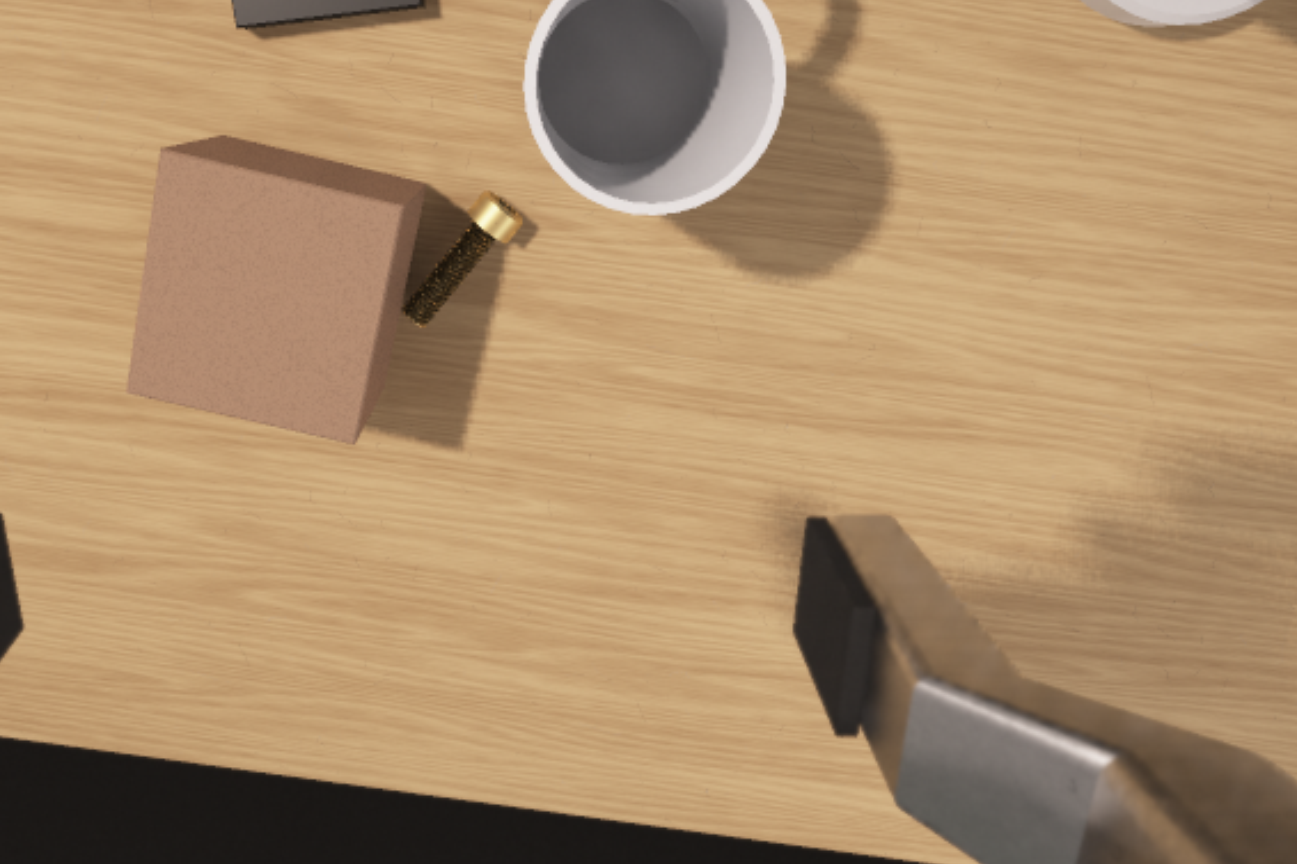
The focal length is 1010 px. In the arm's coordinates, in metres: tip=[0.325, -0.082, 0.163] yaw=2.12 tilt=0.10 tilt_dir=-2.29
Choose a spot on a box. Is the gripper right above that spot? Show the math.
Box: pixel (271, 285)
Going straight down, the gripper lands at: (503, 219)
Offset right in the picture: about -0.071 m
Offset up in the picture: about -0.015 m
Picture right, in the arm's axes = (cos(yaw), sin(yaw)) = (cos(2.12), sin(2.12)) = (-0.522, 0.853)
Picture up, in the arm's axes = (-sin(yaw), cos(yaw)) = (-0.853, -0.522)
Move = offset right * picture right + offset up * picture up = -0.071 * (-0.522, 0.853) + (-0.015) * (-0.853, -0.522) = (0.050, -0.053) m
Target = tip + move = (0.325, -0.082) + (0.050, -0.053) = (0.375, -0.135) m
Distance to move = sqrt(0.050^2 + (-0.053)^2) = 0.073 m
Lined up (within 0.02 m)? 0.073 >= 0.02, so no
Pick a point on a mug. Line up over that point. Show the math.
Mug: pixel (661, 65)
Going straight down, the gripper lands at: (503, 219)
Offset right in the picture: about 0.056 m
Offset up in the picture: about 0.054 m
Picture right, in the arm's axes = (cos(yaw), sin(yaw)) = (cos(2.12), sin(2.12)) = (-0.522, 0.853)
Picture up, in the arm's axes = (-sin(yaw), cos(yaw)) = (-0.853, -0.522)
Move = offset right * picture right + offset up * picture up = 0.056 * (-0.522, 0.853) + 0.054 * (-0.853, -0.522) = (-0.075, 0.020) m
Target = tip + move = (0.325, -0.082) + (-0.075, 0.020) = (0.250, -0.062) m
Distance to move = sqrt((-0.075)^2 + 0.020^2) = 0.078 m
Lined up before moving (within 0.02 m)? 0.078 >= 0.02, so no
